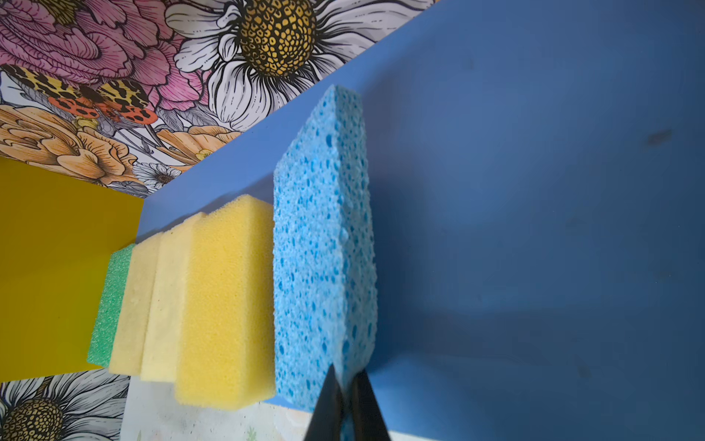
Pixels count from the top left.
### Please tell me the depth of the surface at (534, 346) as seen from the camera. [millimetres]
85 millimetres

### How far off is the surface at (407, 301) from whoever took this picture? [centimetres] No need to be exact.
11 centimetres

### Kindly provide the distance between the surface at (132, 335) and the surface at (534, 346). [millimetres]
293 millimetres

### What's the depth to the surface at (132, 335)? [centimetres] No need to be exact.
21 centimetres

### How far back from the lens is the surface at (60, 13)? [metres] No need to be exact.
0.25 metres

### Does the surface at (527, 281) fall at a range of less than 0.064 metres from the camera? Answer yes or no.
No

